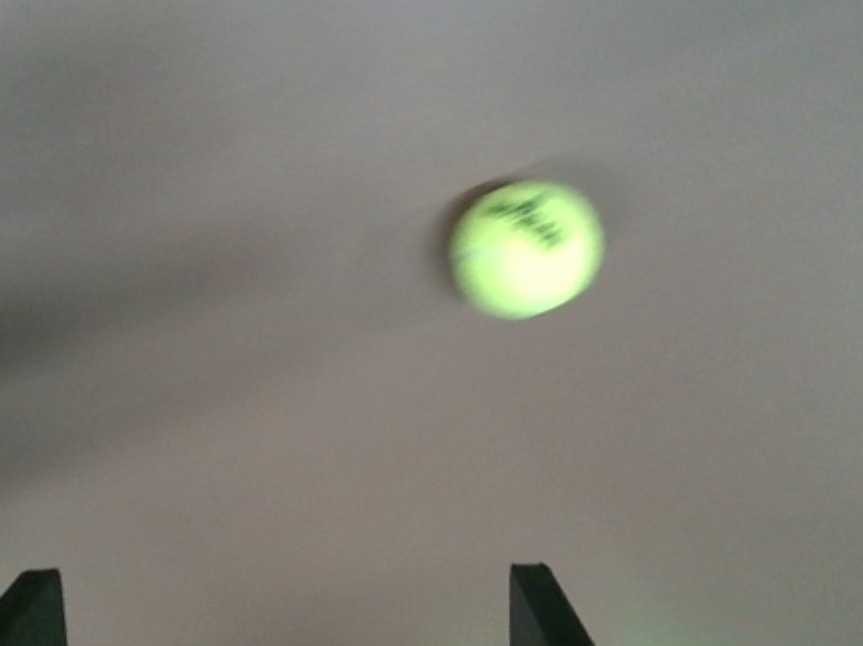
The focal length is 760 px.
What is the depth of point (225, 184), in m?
0.389
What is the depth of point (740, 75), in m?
0.398
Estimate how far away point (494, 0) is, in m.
0.366
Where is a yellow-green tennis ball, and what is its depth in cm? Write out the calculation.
Location: (528, 246)
Endpoints: (496, 188), (555, 307)
Size in the image = √((555 - 496)² + (307 - 188)²) = 133 px
True size ≈ 6.7 cm
Distance = focal length × true size / size in the image = 760 × 6.7 / 133 = 38.3 cm
